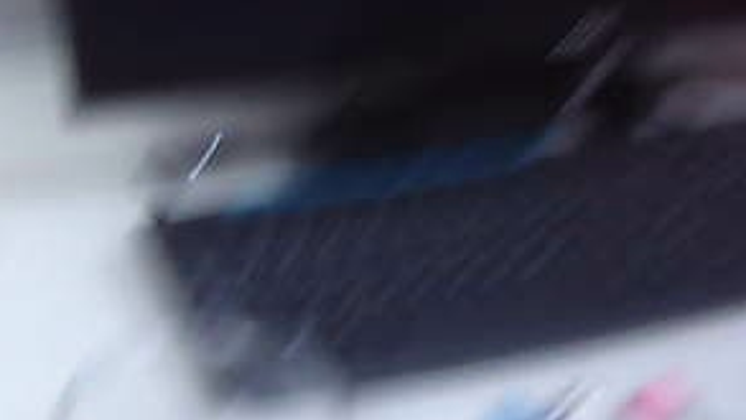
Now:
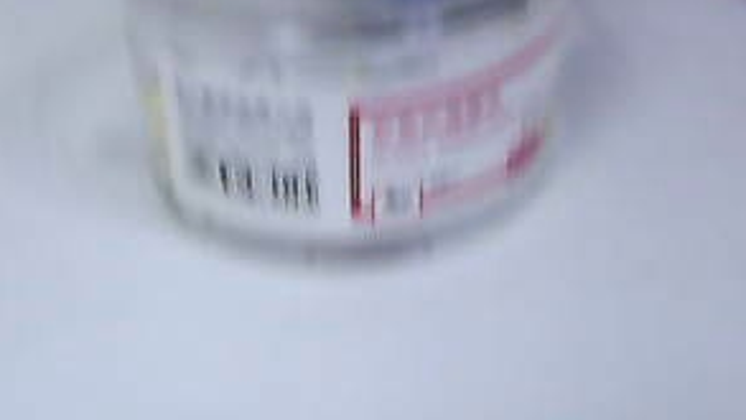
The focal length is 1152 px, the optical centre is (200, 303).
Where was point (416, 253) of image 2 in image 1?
out of view
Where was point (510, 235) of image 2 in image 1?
out of view
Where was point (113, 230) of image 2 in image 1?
out of view
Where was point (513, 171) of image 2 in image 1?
out of view
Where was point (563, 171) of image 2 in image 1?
out of view
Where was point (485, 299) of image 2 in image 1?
out of view
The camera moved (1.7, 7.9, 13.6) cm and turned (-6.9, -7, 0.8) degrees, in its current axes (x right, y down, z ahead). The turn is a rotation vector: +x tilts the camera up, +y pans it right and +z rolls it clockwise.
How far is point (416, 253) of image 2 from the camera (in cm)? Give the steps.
In image 1: out of view, so can't triangulate
Depth by eye ≈ 25.6 cm
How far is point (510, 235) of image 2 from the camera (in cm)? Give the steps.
In image 1: out of view, so can't triangulate
Depth by eye ≈ 26.0 cm
